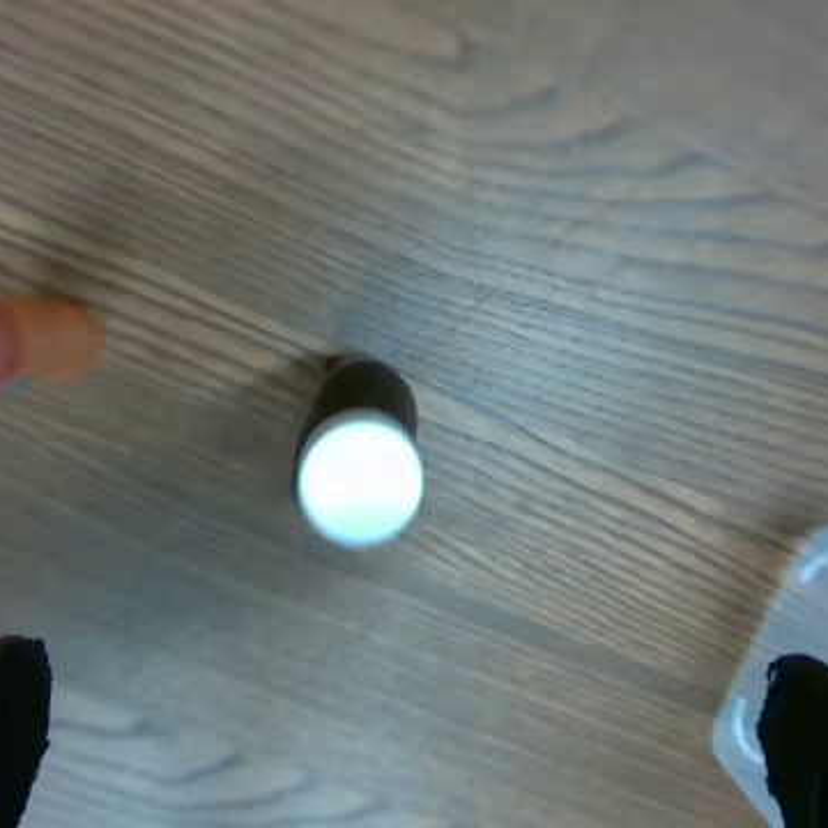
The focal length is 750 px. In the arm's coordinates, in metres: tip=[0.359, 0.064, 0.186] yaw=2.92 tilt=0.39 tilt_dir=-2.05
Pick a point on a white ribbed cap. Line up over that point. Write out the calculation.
White ribbed cap: pixel (362, 474)
Where the gripper would land: (363, 529)
Error right in the picture ~ -0.001 m
Error up in the picture ~ 0.013 m
Picture right, in the arm's axes = (cos(yaw), sin(yaw)) = (cos(2.92), sin(2.92)) = (-0.976, 0.220)
Picture up, in the arm's axes = (-sin(yaw), cos(yaw)) = (-0.220, -0.976)
Move = error right * picture right + error up * picture up = -0.001 * (-0.976, 0.220) + 0.013 * (-0.220, -0.976) = (-0.002, -0.013) m
Target = tip + move = (0.359, 0.064) + (-0.002, -0.013) = (0.357, 0.051) m
Distance to move = sqrt((-0.002)**2 + (-0.013)**2) = 0.013 m
Lined up already (within 0.02 m)? 0.013 < 0.02, so yes
